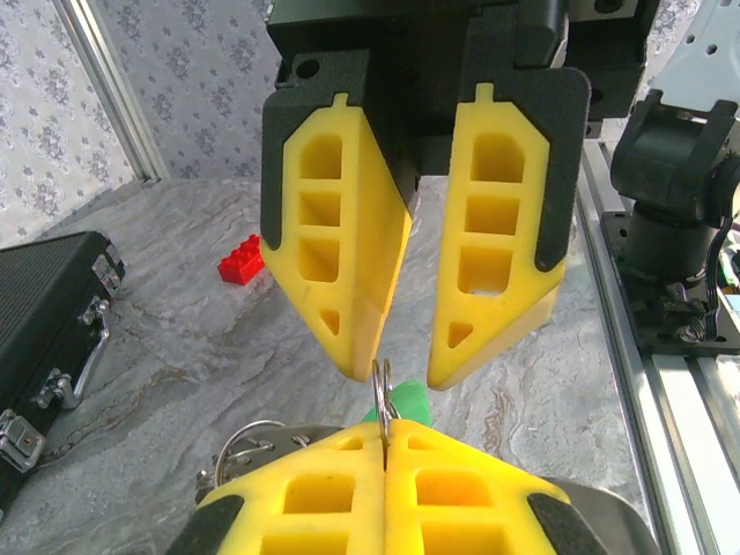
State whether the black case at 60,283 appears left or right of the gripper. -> Confirmed: left.
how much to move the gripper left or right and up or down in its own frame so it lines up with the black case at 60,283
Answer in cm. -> You'd move 28.5 cm left and 10.5 cm down.
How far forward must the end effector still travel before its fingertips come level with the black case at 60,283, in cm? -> It's 28.7 cm.
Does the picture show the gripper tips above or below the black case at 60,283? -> In the picture, the gripper tips are below the black case at 60,283.
